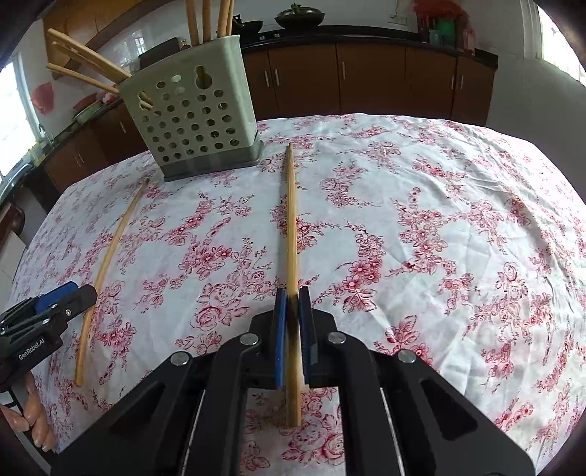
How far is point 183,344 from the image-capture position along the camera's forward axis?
0.120m

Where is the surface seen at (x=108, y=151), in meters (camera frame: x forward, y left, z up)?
(1.334, 1.559, 0.733)

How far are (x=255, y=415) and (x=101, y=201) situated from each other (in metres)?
0.371

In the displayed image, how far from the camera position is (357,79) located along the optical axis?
1046 millimetres

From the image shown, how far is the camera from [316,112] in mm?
1239

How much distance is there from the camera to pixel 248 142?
22.1cm

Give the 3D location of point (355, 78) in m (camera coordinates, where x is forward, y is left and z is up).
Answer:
(1.038, -0.368, 0.929)

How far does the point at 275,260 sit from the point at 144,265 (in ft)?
0.390

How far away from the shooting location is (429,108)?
110.8 centimetres

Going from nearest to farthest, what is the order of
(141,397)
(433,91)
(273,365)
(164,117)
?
1. (141,397)
2. (273,365)
3. (164,117)
4. (433,91)

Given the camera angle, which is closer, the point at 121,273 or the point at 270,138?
the point at 121,273

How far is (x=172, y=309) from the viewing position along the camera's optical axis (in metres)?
0.137

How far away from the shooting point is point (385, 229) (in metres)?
0.158

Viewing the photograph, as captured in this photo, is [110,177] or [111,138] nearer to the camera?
[110,177]

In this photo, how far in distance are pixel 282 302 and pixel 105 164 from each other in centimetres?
215.6

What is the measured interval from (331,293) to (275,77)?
4.402 feet

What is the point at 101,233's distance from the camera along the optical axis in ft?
0.685
